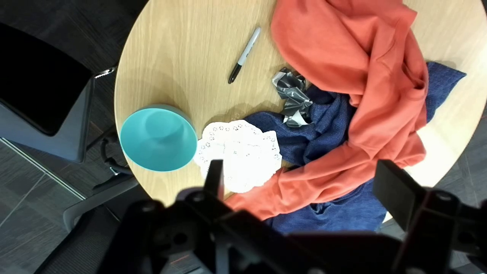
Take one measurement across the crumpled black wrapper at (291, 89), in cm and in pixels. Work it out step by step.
Real size ≈ 13.9 cm
Edges: (285, 68), (302, 126)
Apparent size = √((302 − 285)² + (126 − 68)²) = 60 px
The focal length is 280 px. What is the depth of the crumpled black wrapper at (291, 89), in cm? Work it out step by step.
Depth = focal length × real size / apparent size = 280 × 13.9 / 60 = 64.9 cm
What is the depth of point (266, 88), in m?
0.631
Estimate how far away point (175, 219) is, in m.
0.111
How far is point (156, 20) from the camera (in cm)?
54.0
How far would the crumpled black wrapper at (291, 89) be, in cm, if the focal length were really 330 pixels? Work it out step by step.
Depth = focal length × real size / apparent size = 330 × 13.9 / 60 = 76.5 cm
